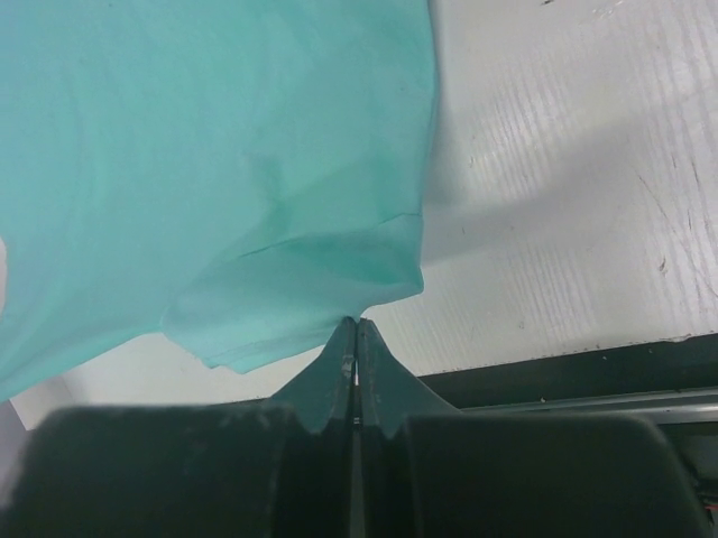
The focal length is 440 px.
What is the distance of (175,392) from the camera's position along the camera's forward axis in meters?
0.463

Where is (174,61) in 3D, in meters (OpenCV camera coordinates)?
(-0.130, -0.150, 0.304)

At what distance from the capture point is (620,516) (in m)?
0.028

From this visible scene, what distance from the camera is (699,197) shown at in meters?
0.201

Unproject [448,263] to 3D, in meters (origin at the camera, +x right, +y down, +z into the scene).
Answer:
(0.054, -0.007, 0.270)

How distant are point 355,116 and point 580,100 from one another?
12.2 centimetres

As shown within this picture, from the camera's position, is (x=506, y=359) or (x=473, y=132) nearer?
(x=473, y=132)

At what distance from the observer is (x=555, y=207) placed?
23.1 centimetres

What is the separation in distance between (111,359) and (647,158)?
54.1cm

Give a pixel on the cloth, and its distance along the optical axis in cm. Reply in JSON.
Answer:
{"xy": [226, 168], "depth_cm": 31.4}

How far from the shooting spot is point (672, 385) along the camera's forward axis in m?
0.234

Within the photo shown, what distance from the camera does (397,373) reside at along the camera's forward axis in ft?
0.308

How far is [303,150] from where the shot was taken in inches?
11.20

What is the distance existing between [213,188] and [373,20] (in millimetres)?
164

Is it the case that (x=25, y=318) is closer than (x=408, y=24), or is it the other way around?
(x=408, y=24)

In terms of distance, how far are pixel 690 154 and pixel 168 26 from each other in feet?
1.051

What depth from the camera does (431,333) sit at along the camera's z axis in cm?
29.1

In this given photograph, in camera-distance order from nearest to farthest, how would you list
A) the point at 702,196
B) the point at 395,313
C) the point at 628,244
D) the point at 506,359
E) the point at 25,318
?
the point at 702,196, the point at 628,244, the point at 506,359, the point at 395,313, the point at 25,318
